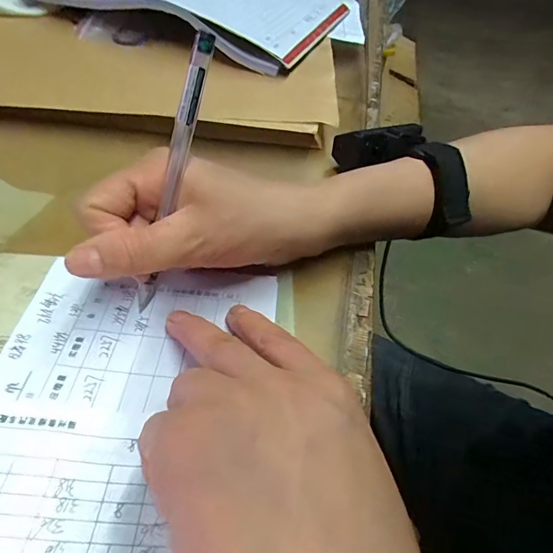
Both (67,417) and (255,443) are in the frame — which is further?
(67,417)

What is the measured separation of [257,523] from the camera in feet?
0.33

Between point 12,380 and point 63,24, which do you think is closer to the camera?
point 12,380

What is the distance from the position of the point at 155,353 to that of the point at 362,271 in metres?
0.14

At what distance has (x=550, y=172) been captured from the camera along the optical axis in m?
0.28

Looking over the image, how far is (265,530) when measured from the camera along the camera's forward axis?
0.10m

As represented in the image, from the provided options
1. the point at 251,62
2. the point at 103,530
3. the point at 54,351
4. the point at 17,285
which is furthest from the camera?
the point at 251,62

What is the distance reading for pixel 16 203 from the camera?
27.8 cm

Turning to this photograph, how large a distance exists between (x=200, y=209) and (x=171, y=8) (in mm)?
264

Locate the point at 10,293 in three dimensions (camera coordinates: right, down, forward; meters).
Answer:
(-0.149, 0.009, 0.230)

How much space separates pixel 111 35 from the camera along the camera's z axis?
1.296 ft

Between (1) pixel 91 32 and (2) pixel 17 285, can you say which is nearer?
(2) pixel 17 285

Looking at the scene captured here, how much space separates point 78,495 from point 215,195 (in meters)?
0.14

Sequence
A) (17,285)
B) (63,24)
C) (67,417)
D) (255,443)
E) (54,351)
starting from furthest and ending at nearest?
(63,24), (17,285), (54,351), (67,417), (255,443)

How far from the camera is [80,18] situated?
405 mm

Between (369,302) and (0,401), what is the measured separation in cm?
19.6

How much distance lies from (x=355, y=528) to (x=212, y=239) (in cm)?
13.3

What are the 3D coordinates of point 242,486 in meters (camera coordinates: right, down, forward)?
(-0.009, 0.055, 0.108)

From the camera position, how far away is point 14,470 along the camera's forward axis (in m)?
0.16

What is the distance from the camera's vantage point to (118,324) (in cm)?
21.7

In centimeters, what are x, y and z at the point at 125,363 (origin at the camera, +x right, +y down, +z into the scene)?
(-7.4, 4.3, 20.2)

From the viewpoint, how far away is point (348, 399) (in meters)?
0.14

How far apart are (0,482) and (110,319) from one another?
0.275ft
